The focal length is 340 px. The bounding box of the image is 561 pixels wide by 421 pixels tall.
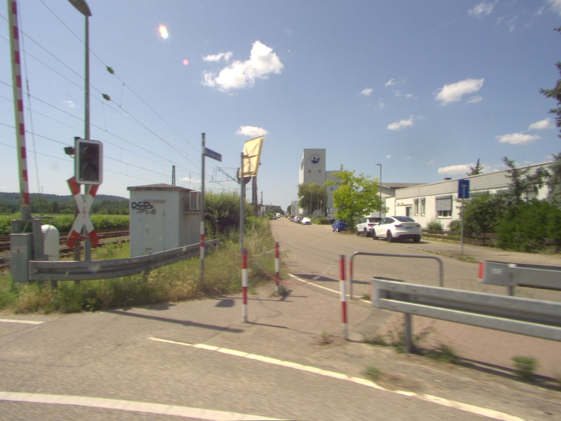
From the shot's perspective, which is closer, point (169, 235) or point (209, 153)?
point (209, 153)

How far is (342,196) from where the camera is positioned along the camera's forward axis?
113 feet

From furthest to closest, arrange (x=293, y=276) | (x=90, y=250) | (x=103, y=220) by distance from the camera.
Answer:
(x=103, y=220), (x=293, y=276), (x=90, y=250)

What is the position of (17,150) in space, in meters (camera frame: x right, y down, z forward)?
(-4.70, -1.02, 5.98)

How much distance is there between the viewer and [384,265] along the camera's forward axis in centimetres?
1114

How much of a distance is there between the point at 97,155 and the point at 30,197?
1.59 metres

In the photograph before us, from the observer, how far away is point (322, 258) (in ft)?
40.5

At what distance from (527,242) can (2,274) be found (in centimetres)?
1887

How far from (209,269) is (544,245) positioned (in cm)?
1444

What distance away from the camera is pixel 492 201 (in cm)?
1720

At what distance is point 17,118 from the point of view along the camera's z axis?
6.03 meters

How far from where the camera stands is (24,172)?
20.1 ft

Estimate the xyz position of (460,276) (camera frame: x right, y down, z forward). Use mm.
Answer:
(4765, 1677, 9300)

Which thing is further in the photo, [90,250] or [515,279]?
[90,250]

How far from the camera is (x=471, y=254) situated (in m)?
14.8

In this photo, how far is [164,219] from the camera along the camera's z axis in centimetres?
1101

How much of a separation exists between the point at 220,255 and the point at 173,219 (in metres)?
2.83

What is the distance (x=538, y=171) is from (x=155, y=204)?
17738 mm

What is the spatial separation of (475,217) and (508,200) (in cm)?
245

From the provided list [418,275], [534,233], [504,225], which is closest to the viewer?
[418,275]

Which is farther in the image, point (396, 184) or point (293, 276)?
point (396, 184)

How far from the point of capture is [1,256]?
42.7ft

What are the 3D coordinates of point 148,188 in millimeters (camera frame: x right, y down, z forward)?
(-4269, -668, 10963)
